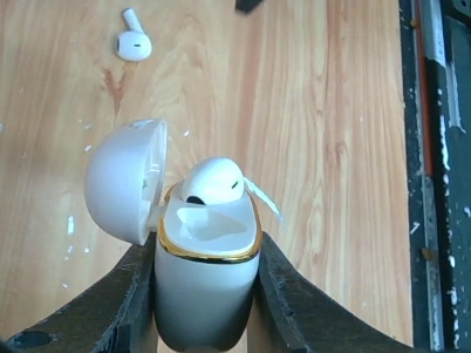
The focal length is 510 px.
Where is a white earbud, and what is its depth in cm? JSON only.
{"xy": [213, 187], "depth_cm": 12.3}
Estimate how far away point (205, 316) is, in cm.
10.1
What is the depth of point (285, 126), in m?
0.30
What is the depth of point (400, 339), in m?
0.30
